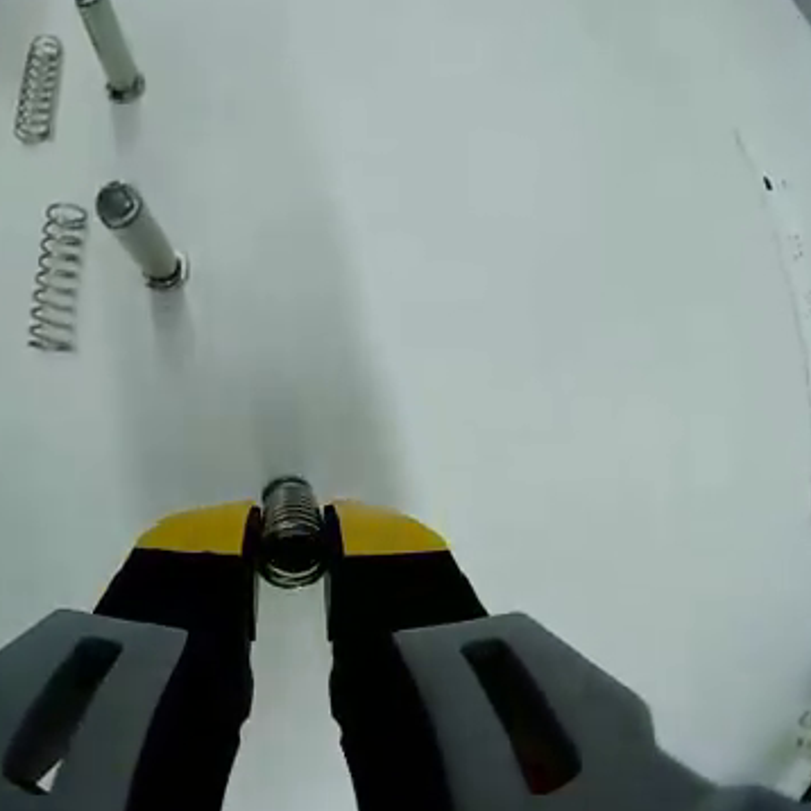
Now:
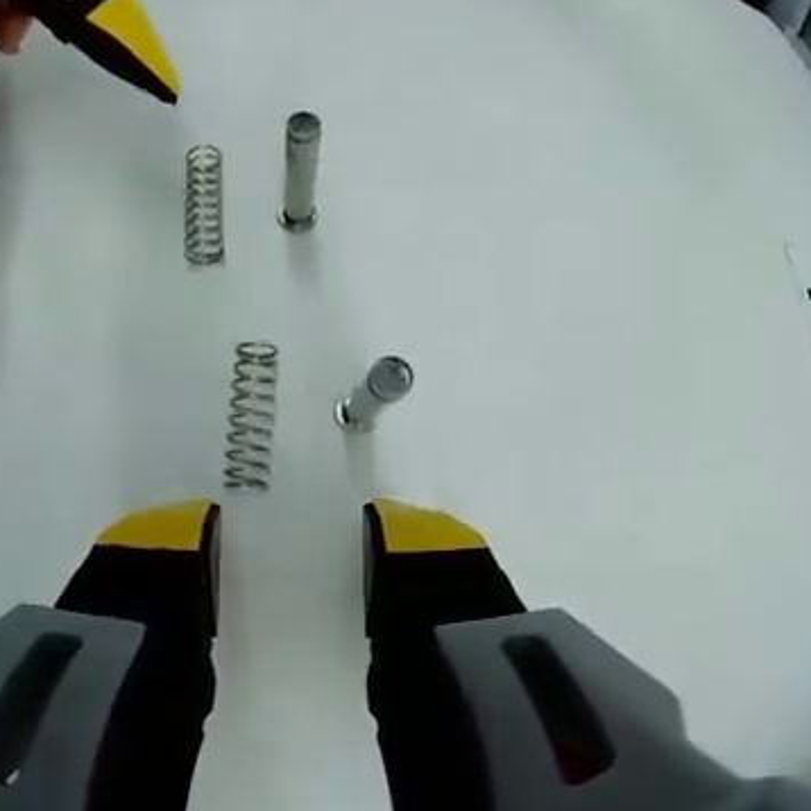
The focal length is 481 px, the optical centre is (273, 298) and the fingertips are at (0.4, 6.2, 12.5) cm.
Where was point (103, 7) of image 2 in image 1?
out of view
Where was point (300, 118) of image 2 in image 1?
out of view
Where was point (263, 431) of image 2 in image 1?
[68, 291]
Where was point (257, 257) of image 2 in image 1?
[82, 129]
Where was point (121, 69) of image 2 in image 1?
out of view
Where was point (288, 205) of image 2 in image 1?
[111, 76]
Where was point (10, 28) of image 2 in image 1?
out of view
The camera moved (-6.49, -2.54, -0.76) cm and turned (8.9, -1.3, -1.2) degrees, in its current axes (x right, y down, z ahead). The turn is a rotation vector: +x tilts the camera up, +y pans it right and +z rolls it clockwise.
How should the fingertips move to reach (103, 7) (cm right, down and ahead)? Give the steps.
Same point in image 1: out of view, so can't triangulate
Estimated depth ≈ 14.9 cm
Right of the camera ≈ -6.4 cm
Down from the camera ≈ -11.0 cm
From the fingertips = (right, down, depth) - fingertips = (-6.4, -11.0, 14.9) - (0.4, 6.2, 12.5) = (-6.8, -17.2, 2.4) cm
Between the fingers? no
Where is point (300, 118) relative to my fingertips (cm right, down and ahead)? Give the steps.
Same point in image 1: out of view, so can't triangulate
Estimated depth ≈ 15.0 cm
Right of the camera ≈ 0.9 cm
Down from the camera ≈ -5.9 cm
From the fingertips = (right, down, depth) - fingertips = (0.9, -5.9, 15.0) - (0.4, 6.2, 12.5) = (0.5, -12.1, 2.5) cm
Between the fingers? no
